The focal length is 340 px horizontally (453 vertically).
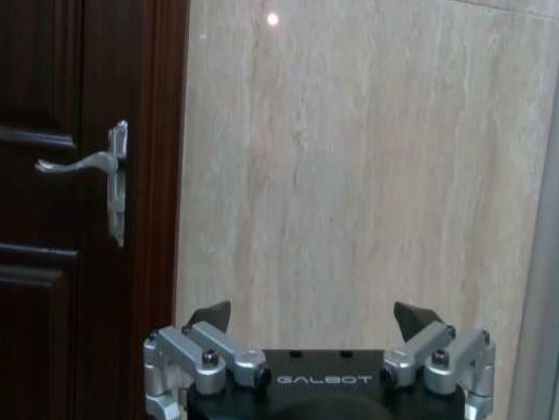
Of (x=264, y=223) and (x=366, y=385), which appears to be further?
(x=264, y=223)

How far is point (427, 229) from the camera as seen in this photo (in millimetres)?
472

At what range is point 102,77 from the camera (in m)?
0.537

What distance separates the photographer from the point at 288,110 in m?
0.449

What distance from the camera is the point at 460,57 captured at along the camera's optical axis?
0.445m

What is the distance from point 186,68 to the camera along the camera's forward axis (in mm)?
428

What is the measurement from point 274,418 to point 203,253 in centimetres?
37.0

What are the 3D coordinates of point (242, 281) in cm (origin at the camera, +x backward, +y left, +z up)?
(-47.6, 5.1, -7.4)

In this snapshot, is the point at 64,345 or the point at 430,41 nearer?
the point at 430,41

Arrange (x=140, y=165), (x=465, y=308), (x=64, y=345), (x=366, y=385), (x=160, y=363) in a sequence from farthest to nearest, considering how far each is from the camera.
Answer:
(x=64, y=345)
(x=465, y=308)
(x=140, y=165)
(x=160, y=363)
(x=366, y=385)

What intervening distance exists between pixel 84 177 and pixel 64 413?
0.310 m

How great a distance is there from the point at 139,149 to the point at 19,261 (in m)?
0.306

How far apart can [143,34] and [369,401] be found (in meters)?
0.424

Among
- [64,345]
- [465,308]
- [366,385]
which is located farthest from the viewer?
[64,345]

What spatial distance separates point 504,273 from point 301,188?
317mm

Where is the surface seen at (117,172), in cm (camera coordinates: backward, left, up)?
(-54.0, 25.3, 4.5)

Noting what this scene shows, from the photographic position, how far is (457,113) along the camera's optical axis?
453 millimetres

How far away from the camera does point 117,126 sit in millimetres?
542

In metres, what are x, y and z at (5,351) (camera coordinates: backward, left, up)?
(-0.588, 0.457, -0.178)

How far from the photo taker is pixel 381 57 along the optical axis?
0.443 metres

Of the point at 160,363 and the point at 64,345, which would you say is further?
the point at 64,345

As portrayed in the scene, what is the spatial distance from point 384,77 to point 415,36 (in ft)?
0.190

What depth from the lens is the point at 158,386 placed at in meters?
0.152
